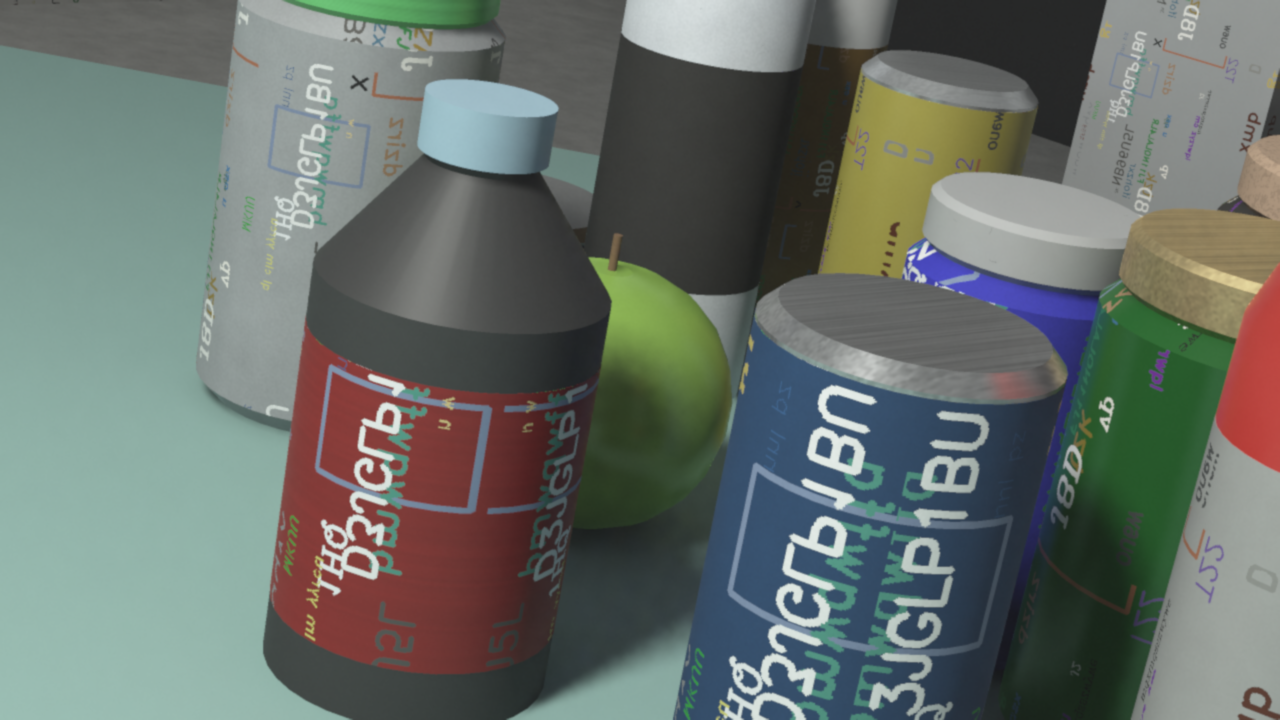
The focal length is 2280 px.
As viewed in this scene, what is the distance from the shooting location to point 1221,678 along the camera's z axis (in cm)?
46.0

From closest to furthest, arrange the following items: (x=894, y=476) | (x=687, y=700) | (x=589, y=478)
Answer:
(x=894, y=476), (x=687, y=700), (x=589, y=478)

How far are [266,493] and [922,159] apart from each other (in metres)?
0.209

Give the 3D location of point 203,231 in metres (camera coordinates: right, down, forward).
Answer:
(-0.161, -0.047, 0.840)

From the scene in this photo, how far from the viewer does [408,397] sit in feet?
1.630

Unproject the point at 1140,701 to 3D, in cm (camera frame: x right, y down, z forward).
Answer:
(10.7, 7.3, 48.6)

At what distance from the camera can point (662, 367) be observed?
61.2 cm

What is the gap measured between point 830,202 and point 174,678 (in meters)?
0.350

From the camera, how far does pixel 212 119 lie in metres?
0.987

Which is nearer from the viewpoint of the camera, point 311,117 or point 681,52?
point 311,117

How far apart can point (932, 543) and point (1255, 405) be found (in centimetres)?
6.9

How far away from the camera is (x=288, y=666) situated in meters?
0.531

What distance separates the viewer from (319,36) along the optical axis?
24.88 inches

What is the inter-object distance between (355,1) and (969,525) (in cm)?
26.2

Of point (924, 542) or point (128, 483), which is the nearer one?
point (924, 542)

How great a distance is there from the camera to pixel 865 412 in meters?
0.447

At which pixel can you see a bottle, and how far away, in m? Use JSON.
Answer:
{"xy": [439, 428], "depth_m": 0.498}

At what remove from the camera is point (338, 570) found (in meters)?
0.515
